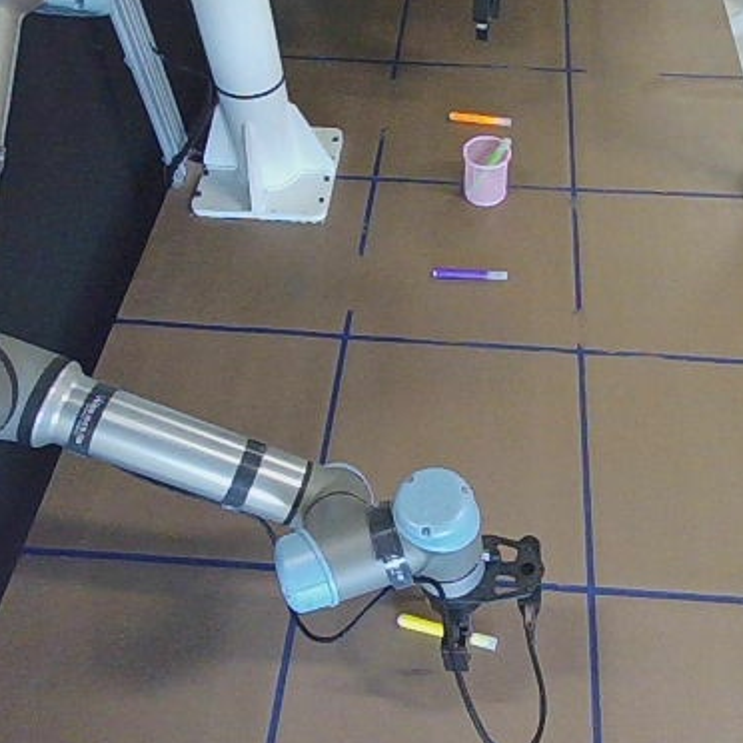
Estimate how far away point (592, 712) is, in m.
0.918
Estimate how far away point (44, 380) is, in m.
0.717
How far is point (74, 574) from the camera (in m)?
1.019
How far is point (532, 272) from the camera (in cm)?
134.1
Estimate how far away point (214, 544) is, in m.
1.043
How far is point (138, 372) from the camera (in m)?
1.209
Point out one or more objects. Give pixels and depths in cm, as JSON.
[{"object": "purple highlighter pen", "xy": [476, 274], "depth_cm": 132.9}, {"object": "orange highlighter pen", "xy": [464, 116], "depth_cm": 158.4}]
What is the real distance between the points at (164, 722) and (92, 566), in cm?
24.5
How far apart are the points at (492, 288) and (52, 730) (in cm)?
91.1
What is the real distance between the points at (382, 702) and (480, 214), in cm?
88.2
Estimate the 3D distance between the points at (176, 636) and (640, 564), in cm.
63.4
